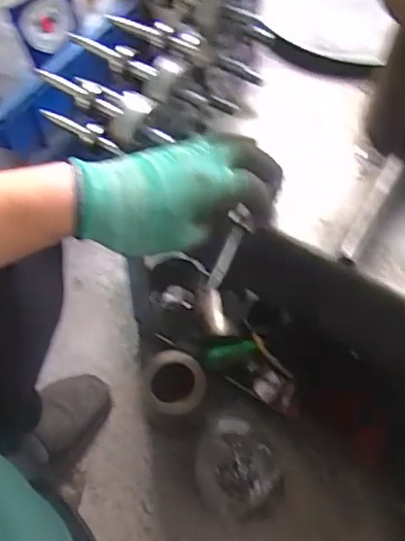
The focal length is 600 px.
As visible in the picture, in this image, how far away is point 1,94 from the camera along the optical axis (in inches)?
40.04

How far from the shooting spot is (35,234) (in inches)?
18.11

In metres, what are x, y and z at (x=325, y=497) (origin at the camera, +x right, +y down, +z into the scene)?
(0.172, 0.321, 0.869)

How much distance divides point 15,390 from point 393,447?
53.4 cm

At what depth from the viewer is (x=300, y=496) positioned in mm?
878

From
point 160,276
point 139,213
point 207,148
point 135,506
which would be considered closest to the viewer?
point 139,213

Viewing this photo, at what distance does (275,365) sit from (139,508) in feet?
0.96

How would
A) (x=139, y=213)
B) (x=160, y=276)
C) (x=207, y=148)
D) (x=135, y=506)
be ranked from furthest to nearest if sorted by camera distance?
(x=160, y=276), (x=135, y=506), (x=207, y=148), (x=139, y=213)

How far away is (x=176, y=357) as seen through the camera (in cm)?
83.2

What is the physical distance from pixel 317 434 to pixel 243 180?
523 millimetres

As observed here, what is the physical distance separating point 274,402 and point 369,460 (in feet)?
0.50

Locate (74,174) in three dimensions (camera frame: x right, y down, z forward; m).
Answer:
(-0.100, -0.074, 0.461)

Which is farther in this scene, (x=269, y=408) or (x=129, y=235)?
(x=269, y=408)

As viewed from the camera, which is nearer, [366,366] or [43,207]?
[43,207]

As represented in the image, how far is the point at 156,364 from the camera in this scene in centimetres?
83.2

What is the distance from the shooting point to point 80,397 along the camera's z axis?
2.937 feet

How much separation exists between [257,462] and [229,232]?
0.49 meters

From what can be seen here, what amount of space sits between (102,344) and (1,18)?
1.764 feet

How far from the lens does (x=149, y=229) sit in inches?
17.30

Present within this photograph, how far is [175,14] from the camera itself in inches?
25.02

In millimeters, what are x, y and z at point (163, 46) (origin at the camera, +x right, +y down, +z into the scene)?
(-40, -222, 597)

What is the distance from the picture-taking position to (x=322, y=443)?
2.892 feet

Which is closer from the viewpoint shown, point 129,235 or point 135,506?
point 129,235
